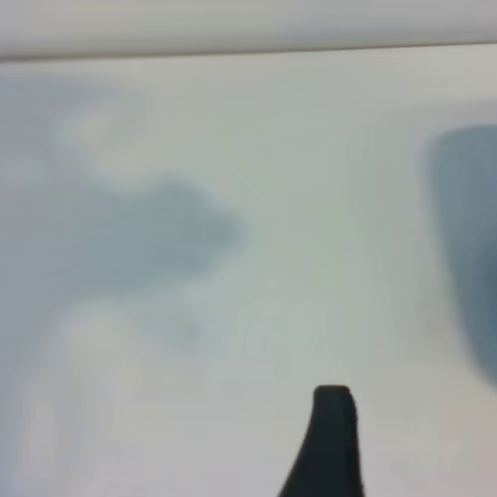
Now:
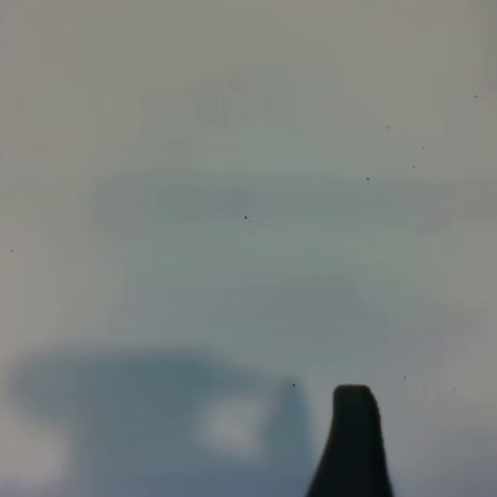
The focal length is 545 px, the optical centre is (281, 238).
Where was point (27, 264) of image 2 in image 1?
out of view
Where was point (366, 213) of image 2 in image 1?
out of view
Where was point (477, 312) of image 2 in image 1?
out of view
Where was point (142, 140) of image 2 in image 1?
out of view
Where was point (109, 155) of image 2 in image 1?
out of view
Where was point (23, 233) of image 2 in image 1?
out of view
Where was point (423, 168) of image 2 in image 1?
out of view
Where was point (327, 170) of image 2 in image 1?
out of view
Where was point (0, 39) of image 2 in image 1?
out of view
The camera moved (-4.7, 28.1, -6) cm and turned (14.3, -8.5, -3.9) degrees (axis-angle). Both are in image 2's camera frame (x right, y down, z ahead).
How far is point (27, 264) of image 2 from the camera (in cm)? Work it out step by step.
Match in image 1: out of view, so can't triangulate
Estimated depth ≈ 28.1 cm
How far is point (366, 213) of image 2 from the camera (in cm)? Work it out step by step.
Match in image 1: out of view, so can't triangulate
Estimated depth ≈ 29.6 cm
